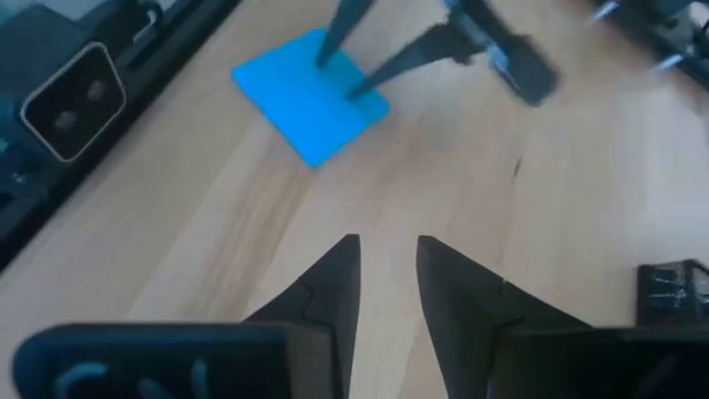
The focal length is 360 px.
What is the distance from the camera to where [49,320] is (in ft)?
0.486

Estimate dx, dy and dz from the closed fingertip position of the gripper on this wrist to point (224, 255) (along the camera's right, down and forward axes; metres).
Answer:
(-0.077, 0.011, 0.073)

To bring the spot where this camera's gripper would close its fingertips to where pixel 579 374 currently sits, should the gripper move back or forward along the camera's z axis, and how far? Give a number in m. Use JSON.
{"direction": "back", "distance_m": 0.068}

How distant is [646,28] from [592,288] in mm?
358

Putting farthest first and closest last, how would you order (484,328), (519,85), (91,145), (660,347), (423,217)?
(423,217), (519,85), (91,145), (484,328), (660,347)

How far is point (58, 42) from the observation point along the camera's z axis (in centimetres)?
12.9

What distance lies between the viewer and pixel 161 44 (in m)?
0.201

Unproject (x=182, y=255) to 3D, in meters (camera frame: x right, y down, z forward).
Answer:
(-0.085, 0.028, 0.175)

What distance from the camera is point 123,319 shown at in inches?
6.21

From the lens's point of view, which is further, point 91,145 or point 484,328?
point 91,145

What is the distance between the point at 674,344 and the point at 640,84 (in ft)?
1.681

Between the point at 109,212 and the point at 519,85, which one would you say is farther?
the point at 519,85

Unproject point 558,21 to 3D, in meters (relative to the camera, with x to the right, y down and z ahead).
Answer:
(0.226, -0.196, 0.391)

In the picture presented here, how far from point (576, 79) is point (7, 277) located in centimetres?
46.1

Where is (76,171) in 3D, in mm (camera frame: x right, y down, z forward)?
(-129, -13, 164)

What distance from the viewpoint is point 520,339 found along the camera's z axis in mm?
54

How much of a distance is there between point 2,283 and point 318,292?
6.32 inches

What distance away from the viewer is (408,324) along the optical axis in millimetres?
208

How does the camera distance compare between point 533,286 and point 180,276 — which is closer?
point 180,276

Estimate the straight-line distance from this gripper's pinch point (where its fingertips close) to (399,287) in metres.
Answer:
0.112

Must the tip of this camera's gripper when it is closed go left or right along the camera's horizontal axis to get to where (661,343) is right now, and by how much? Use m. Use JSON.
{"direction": "right", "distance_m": 0.019}

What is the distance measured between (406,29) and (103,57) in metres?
0.220

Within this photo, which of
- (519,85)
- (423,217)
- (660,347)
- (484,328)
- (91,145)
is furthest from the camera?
(423,217)

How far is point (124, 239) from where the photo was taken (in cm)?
16.8

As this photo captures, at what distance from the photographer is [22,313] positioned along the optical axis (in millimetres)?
146

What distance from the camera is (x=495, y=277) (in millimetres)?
77
